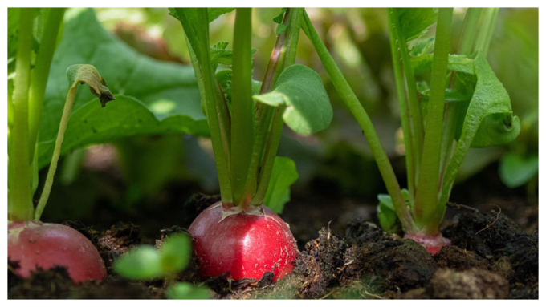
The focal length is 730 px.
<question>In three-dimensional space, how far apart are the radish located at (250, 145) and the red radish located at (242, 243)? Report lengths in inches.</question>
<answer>Straight-line distance, the radish located at (250, 145) to the red radish located at (242, 243): 1 inch.</answer>
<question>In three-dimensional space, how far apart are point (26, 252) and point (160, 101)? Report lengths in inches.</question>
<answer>Straight-line distance, point (26, 252) to point (160, 101): 5 inches.</answer>
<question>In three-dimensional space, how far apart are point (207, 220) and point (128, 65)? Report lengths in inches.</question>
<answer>Straight-line distance, point (207, 220) to point (128, 65): 5 inches.</answer>
